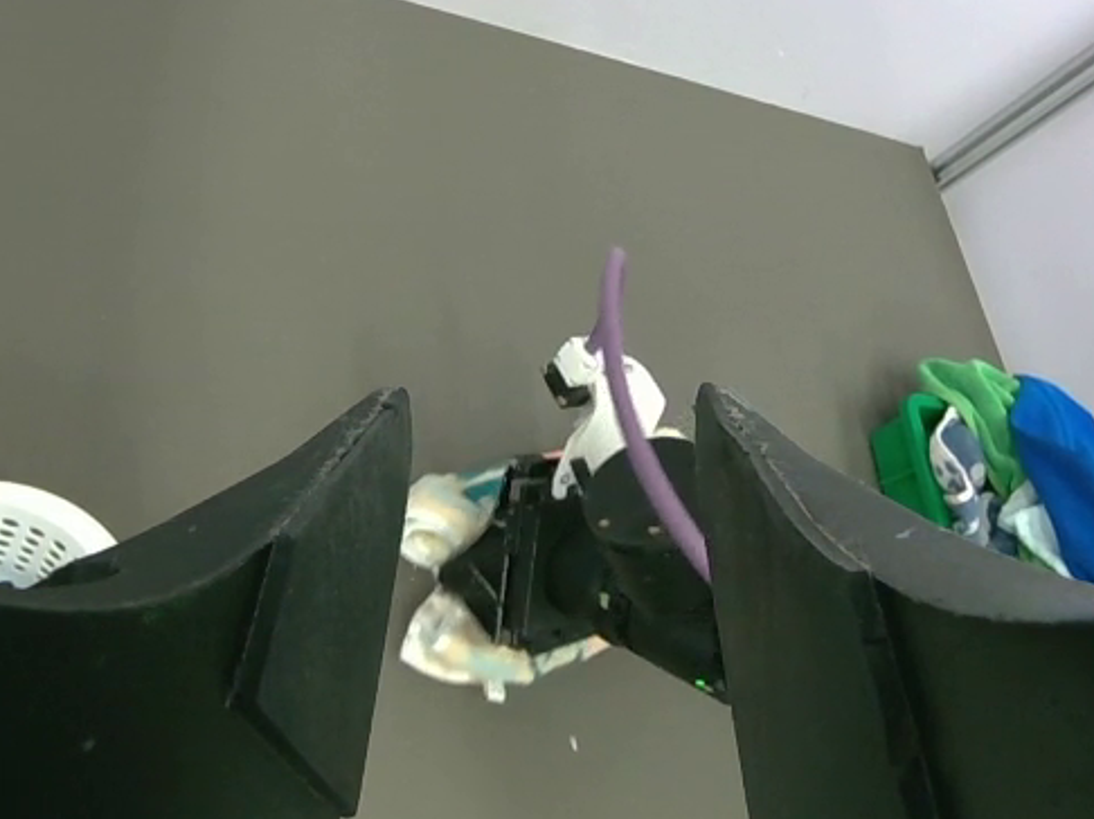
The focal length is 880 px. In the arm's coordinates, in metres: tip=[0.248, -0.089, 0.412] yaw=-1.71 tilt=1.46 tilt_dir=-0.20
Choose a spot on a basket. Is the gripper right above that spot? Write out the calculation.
Basket: pixel (21, 529)
Going straight down, the gripper lands at: (201, 706)
Error right in the image ≈ -0.101 m
Error up in the image ≈ 0.060 m
Image right, in the arm's axes = (cos(yaw), sin(yaw)) = (cos(-1.71), sin(-1.71)) = (-0.139, -0.990)
Image up, in the arm's axes = (-sin(yaw), cos(yaw)) = (0.990, -0.139)
Move = error right × image right + error up × image up = -0.101 × (-0.139, -0.990) + 0.060 × (0.990, -0.139) = (0.073, 0.092) m
Goal = tip + move = (0.248, -0.089) + (0.073, 0.092) = (0.321, 0.003) m
Distance to move = √(0.073² + 0.092²) = 0.117 m
Lined up (within 0.02 m)? 0.117 ≥ 0.02, so no
